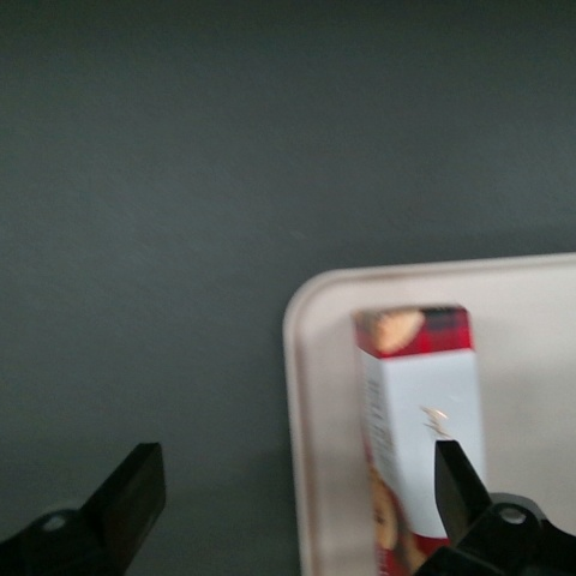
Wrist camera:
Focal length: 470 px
### Check whether the end effector's approach axis comes within 0.9 inches of the red cookie box at (420, 420). Reply YES or NO.
NO.

### Compute the distance along the gripper's forward axis from the finger tips to the red cookie box at (420, 420).
1.3 inches.

